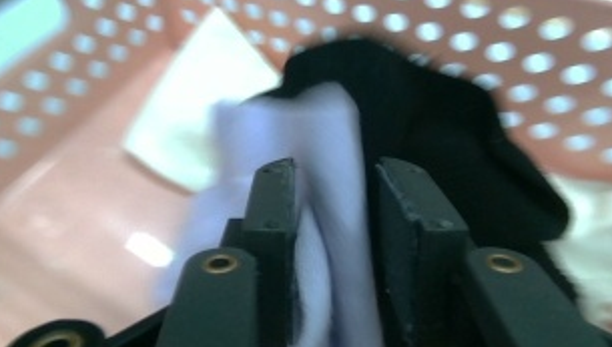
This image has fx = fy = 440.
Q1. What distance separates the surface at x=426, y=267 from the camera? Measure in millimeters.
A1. Looks like 78 mm.

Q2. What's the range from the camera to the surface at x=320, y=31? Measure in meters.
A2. Roughly 0.209 m.

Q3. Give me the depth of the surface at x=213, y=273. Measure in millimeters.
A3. I'd say 68 mm.

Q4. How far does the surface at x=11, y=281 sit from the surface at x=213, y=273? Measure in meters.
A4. About 0.153 m.

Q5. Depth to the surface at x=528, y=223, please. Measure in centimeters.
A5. The depth is 16.4 cm.

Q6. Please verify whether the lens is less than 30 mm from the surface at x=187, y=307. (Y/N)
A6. N.

